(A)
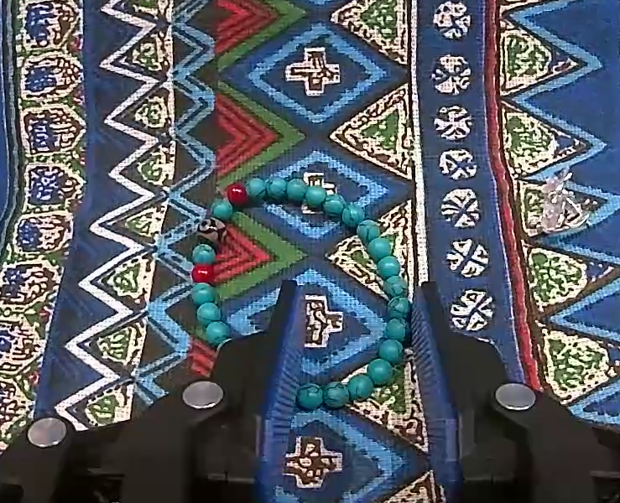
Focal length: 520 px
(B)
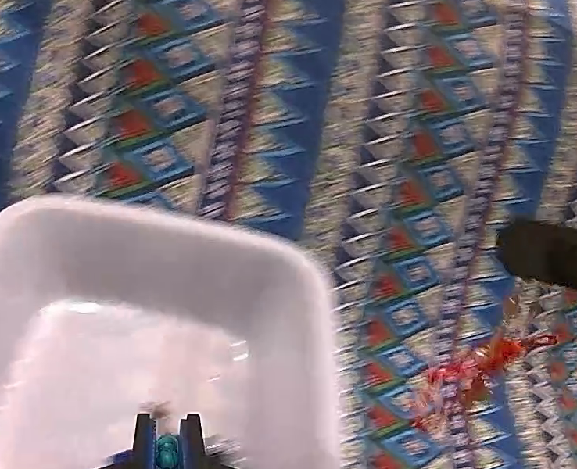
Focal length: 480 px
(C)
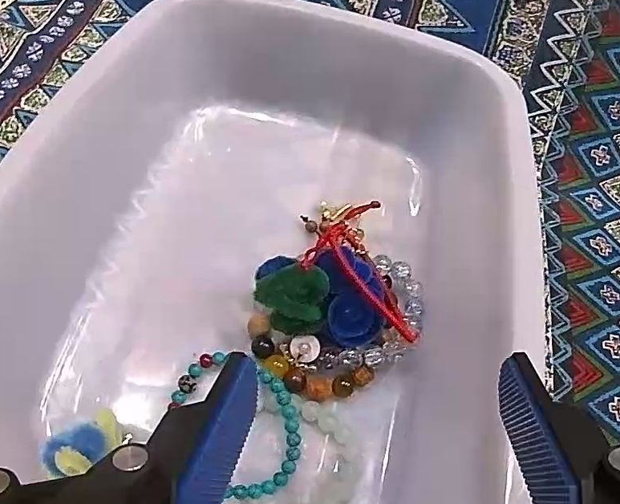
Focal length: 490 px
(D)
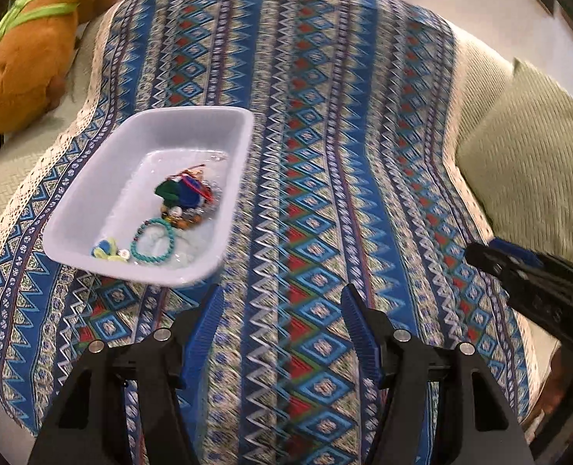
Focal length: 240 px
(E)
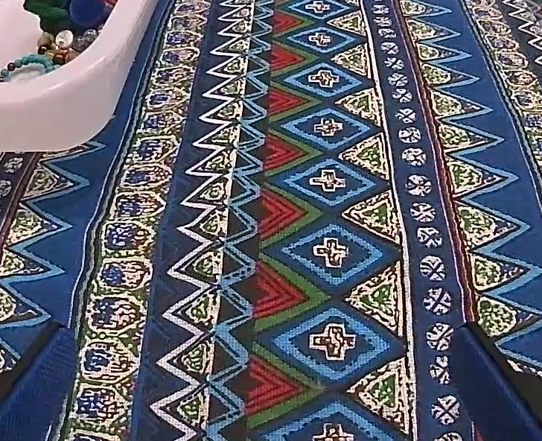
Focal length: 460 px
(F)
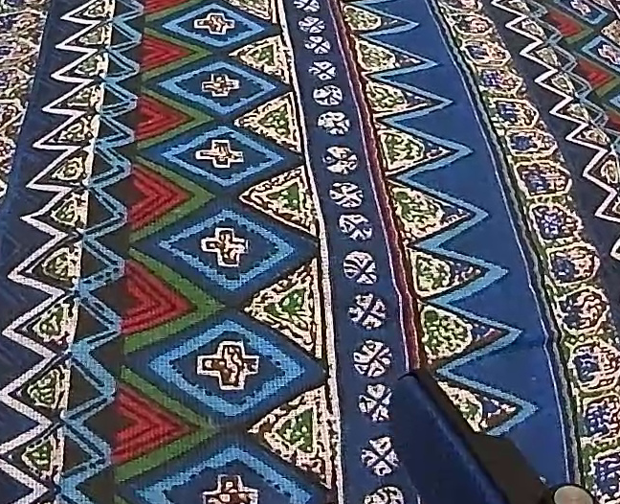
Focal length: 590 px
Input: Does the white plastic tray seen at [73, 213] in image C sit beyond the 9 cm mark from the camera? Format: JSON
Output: {"answer": true}
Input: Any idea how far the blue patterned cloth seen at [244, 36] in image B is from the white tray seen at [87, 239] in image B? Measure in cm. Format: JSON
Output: {"answer_cm": 17.5}
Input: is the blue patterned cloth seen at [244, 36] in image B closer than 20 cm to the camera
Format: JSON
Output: {"answer": false}
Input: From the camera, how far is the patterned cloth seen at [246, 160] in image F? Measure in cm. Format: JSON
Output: {"answer_cm": 19.6}
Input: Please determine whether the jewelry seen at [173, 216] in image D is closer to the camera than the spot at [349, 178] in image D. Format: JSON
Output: {"answer": true}
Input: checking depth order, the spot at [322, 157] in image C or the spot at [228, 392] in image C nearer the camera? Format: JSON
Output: {"answer": "spot at [228, 392] in image C"}
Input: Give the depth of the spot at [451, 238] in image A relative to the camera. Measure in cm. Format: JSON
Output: {"answer_cm": 13.2}
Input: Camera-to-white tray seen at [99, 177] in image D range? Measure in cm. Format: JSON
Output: {"answer_cm": 23.2}
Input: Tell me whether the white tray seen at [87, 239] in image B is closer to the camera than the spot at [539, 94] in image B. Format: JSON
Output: {"answer": true}
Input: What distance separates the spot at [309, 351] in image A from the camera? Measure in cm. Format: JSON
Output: {"answer_cm": 12.2}
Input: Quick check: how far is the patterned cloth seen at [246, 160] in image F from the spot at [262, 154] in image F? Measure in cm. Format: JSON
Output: {"answer_cm": 0.6}
